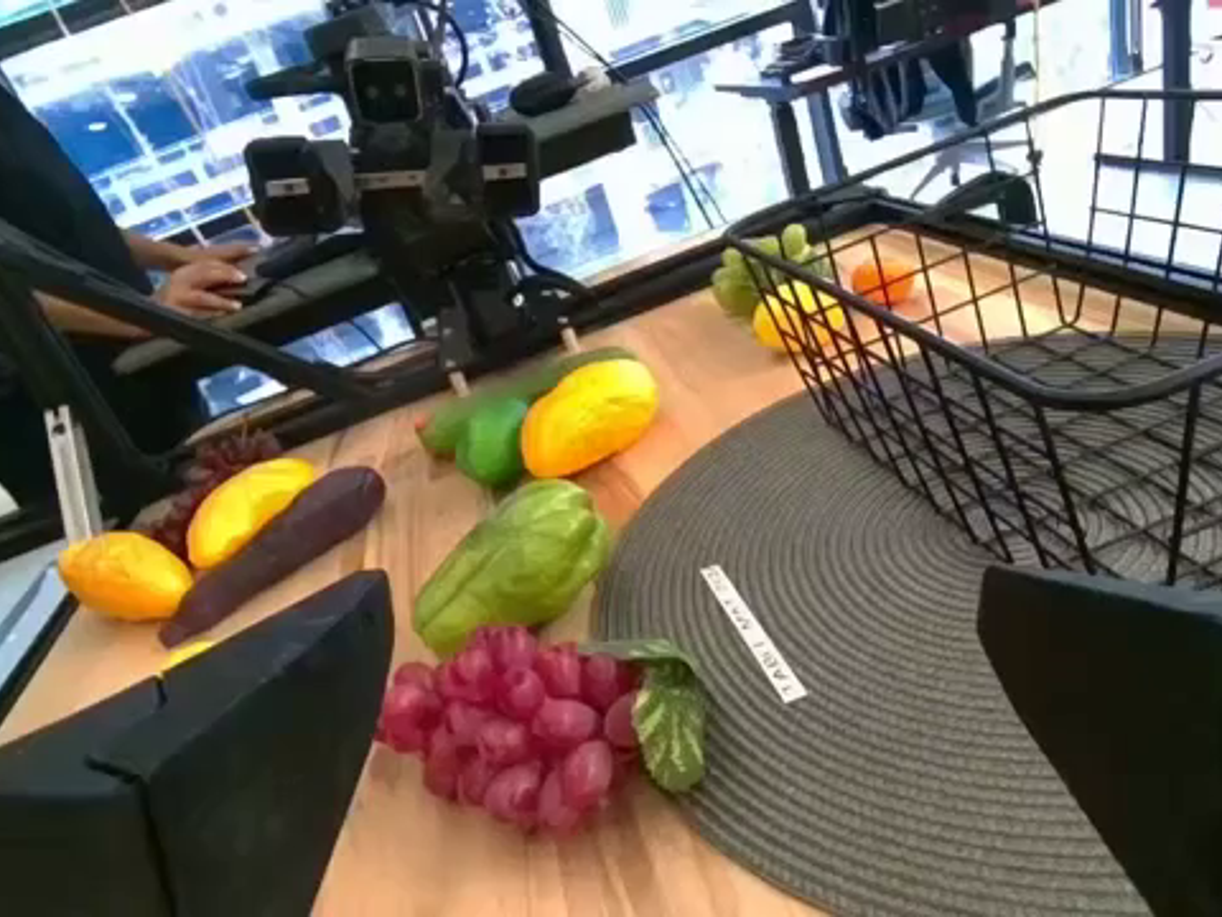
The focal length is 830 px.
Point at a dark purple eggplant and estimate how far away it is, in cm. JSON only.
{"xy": [329, 510], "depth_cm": 54.0}
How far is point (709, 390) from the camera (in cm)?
57.3
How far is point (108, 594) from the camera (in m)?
0.522
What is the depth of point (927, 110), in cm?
311.4
